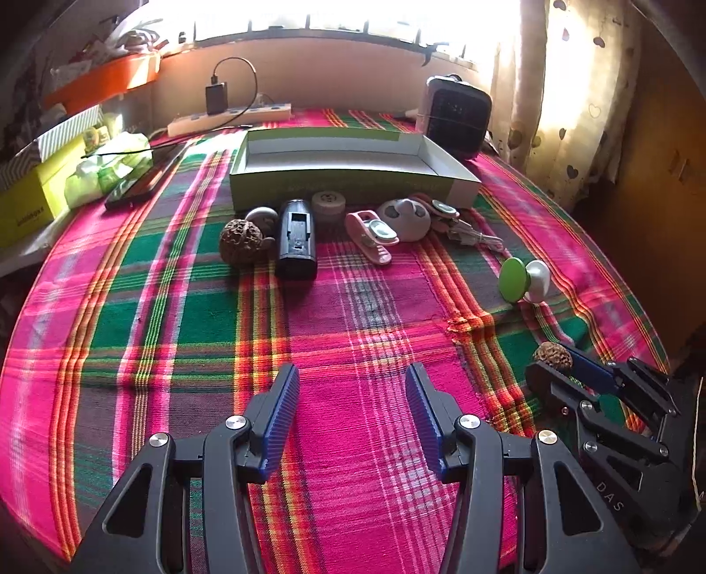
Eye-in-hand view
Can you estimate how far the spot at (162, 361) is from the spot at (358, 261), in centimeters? approx. 14.3 centimeters
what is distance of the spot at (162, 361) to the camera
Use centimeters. approx. 12.2 centimeters
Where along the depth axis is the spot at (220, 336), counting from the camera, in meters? approx. 0.139 meters
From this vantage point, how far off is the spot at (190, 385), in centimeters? approx. 11.8 centimeters
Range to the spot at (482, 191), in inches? approx. 12.2 inches
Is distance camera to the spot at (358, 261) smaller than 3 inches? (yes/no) no
